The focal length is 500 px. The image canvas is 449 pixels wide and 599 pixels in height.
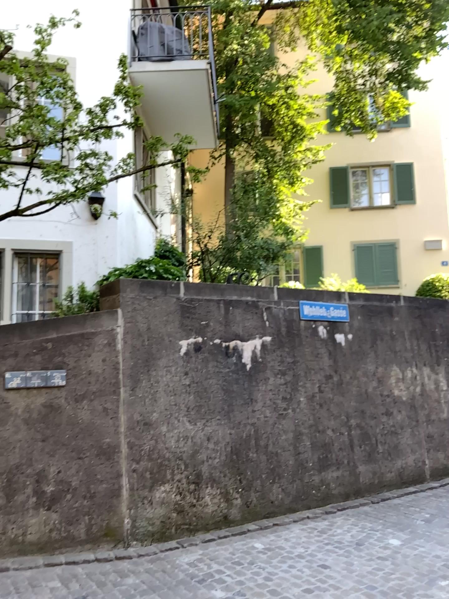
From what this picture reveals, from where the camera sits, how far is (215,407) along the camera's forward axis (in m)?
4.59

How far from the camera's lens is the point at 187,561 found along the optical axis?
3602 millimetres

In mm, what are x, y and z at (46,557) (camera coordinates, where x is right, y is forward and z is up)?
(-1245, 3494, -1805)

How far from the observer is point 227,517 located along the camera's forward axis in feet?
14.5

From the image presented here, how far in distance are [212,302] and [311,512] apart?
2.23 metres

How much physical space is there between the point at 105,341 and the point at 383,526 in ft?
9.72

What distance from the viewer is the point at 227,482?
4496 mm

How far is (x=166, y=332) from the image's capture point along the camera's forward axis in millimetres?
4414

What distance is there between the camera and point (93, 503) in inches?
148

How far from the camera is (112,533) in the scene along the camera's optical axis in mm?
3797

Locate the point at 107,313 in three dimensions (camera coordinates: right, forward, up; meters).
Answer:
(-0.97, 4.14, -0.13)

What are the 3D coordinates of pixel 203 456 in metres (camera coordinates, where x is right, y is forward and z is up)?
(-0.19, 4.40, -1.39)

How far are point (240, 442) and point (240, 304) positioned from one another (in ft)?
4.31

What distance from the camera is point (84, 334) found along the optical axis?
3992mm

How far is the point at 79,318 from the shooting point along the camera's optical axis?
400 centimetres

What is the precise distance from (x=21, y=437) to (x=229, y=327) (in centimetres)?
208
